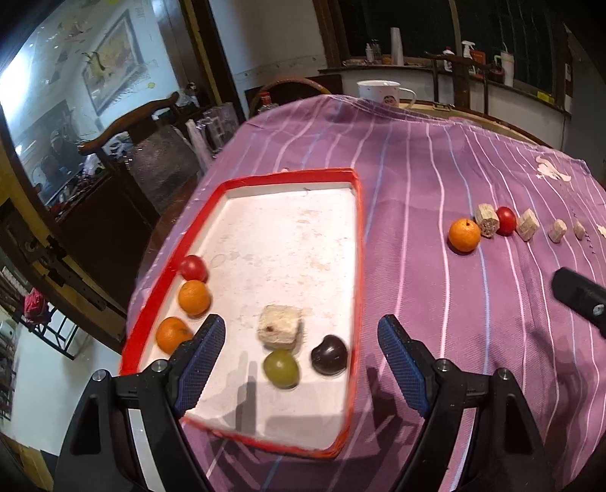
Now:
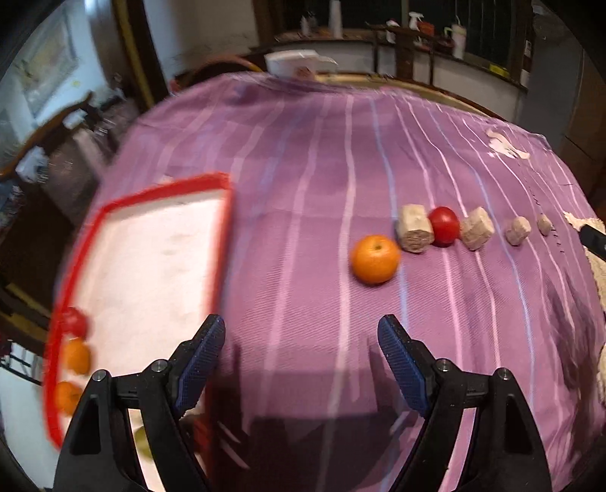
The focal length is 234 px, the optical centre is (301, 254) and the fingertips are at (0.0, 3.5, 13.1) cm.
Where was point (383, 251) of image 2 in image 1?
[470, 227]
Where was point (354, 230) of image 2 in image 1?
[446, 219]
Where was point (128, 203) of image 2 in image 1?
[251, 182]
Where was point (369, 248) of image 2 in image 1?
[461, 224]
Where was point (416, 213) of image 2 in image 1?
[488, 208]
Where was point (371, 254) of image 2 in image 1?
[463, 228]
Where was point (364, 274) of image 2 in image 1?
[458, 243]
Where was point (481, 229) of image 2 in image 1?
[530, 222]
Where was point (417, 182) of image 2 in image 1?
[485, 192]
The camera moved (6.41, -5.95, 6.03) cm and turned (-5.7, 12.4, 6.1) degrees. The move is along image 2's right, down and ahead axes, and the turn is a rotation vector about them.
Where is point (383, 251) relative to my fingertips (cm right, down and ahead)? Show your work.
Same point in image 1: (470, 227)
Lens distortion: too large to triangulate
Estimated depth ≈ 15.3 cm
Right of the camera ≈ 5.6 cm
Down from the camera ≈ -0.2 cm
Offset = (right, down, depth) − fingertips = (5.6, -0.2, 15.3) − (0.0, 3.5, 13.1) = (5.6, -3.7, 2.2) cm
Between the fingers? no
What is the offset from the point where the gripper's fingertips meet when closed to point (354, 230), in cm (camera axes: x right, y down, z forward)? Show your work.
Same point in image 1: (446, 219)
Lens distortion: too large to triangulate
Estimated depth ≈ 19.5 cm
Right of the camera = (x − centre x) × depth / focal length = (354 − 301) × 19.5 / 234 = 4.4 cm
Down from the camera = (y − centre y) × depth / focal length = (230 − 254) × 19.5 / 234 = -2.0 cm
Offset = (right, down, depth) − fingertips = (4.4, -2.0, 19.5) − (0.0, 3.5, 13.1) = (4.4, -5.5, 6.4) cm
Between the fingers? no
